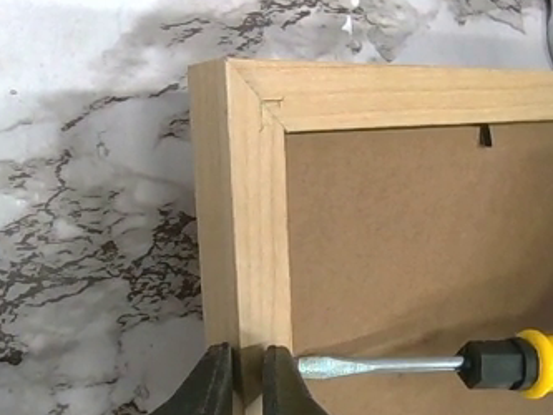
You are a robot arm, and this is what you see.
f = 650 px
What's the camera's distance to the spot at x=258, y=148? 14.8 cm
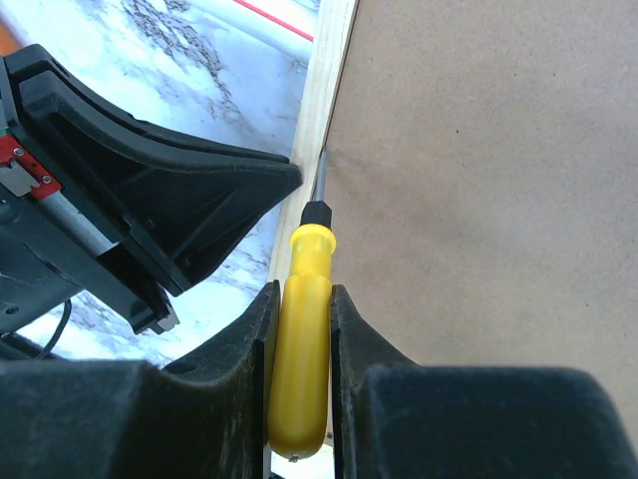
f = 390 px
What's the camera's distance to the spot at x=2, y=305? 13.9 cm
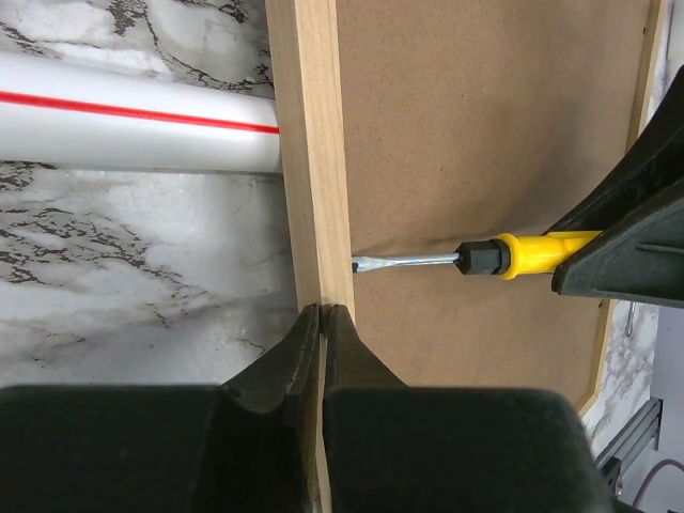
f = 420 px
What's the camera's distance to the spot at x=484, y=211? 21.2 cm
